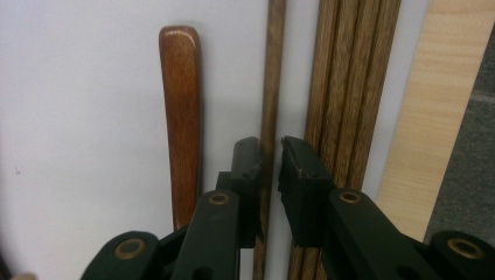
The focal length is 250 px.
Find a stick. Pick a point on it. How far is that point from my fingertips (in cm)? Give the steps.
Where the fingertips would meet: at (267, 155), depth ≈ 11.2 cm
Stick: at (179, 37), depth ≈ 9.6 cm
Ahead = object depth - fingertip depth = 9.6 - 11.2 = -1.6 cm
Right of the fingertips ≈ -3.5 cm
Down from the fingertips ≈ -4.6 cm
Straight-line distance = √(ahead² + right² + down²) = √((-1.6)² + (-3.5)² + (-4.6)²) = 6.0 cm
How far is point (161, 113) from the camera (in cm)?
11.1
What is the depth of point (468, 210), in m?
0.768
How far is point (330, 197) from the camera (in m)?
0.068
